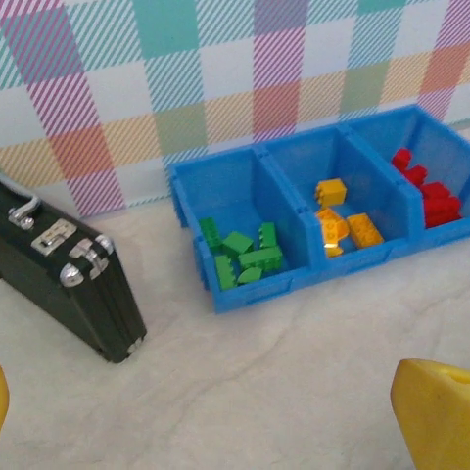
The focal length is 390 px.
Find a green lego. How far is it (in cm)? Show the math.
Pixel: (236, 244)
Edges: (224, 249), (248, 238)
Apparent size = sqrt((248 - 224)^2 + (249 - 238)^2) = 26 px
Physical size: about 4.1 cm
Distance = focal length * physical size / apparent size = 390 * 4.1 / 26 = 61.5 cm
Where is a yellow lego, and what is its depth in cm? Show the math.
Pixel: (332, 190)
Edges: (315, 196), (345, 189)
Apparent size = sqrt((345 - 315)^2 + (196 - 189)^2) = 31 px
Physical size: about 5.2 cm
Distance = focal length * physical size / apparent size = 390 * 5.2 / 31 = 65.4 cm
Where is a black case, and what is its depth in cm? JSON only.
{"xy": [60, 261], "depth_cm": 36.5}
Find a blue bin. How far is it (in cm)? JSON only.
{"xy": [247, 186], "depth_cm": 66.4}
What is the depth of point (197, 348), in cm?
52.4
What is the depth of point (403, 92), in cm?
74.2
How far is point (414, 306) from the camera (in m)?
0.54
